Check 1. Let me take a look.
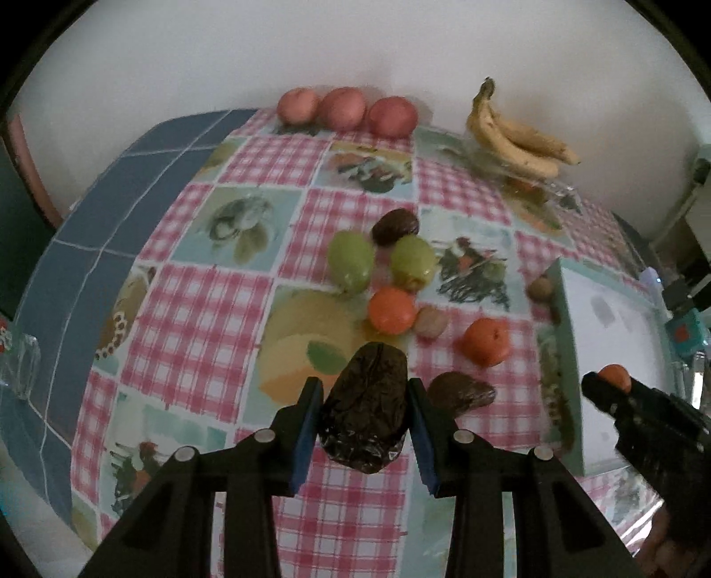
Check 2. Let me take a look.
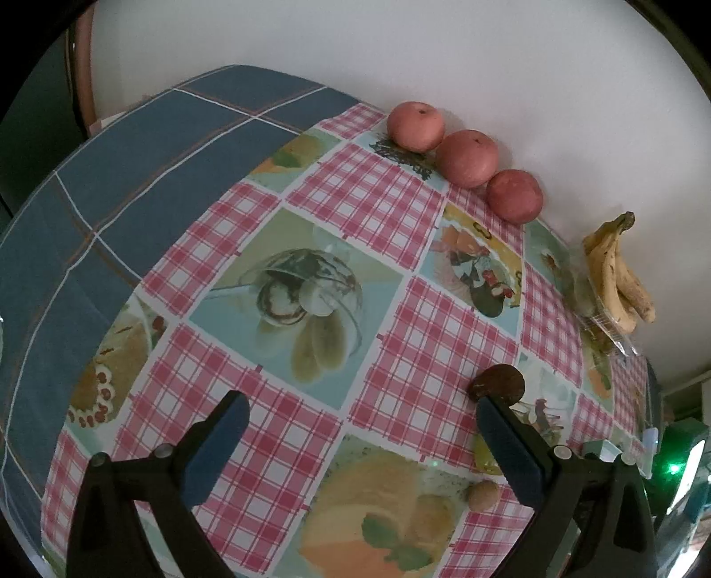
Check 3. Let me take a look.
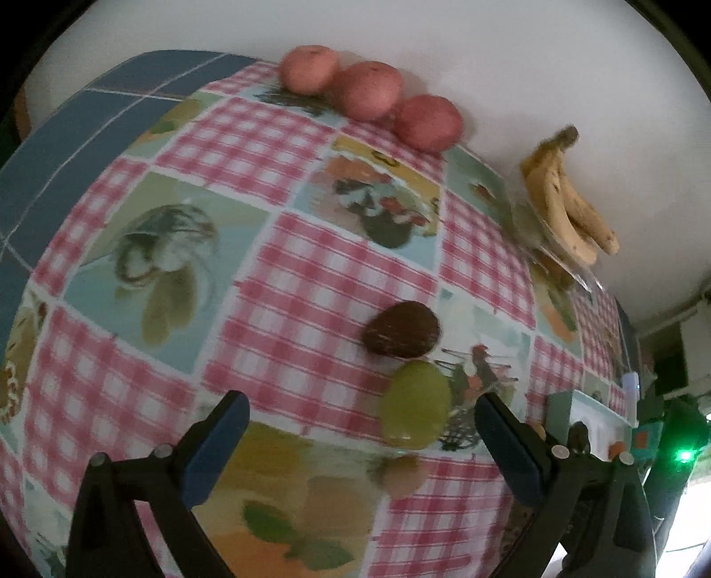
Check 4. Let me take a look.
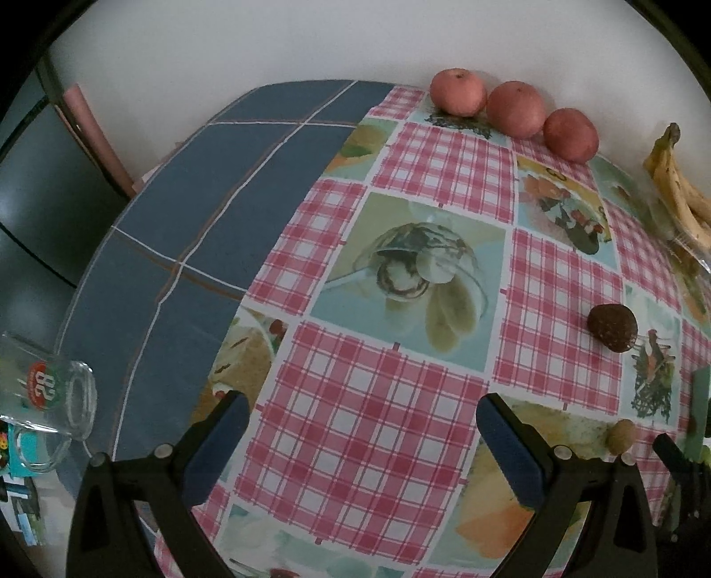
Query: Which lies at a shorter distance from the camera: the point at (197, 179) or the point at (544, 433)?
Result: the point at (544, 433)
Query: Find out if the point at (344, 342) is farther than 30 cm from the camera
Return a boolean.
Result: false
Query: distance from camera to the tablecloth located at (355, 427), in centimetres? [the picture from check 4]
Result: 14.6 cm
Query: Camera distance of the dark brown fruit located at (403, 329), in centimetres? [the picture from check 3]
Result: 14.9 cm
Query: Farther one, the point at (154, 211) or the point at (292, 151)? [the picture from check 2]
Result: the point at (292, 151)
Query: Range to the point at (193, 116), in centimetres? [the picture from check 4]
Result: 45.6 cm
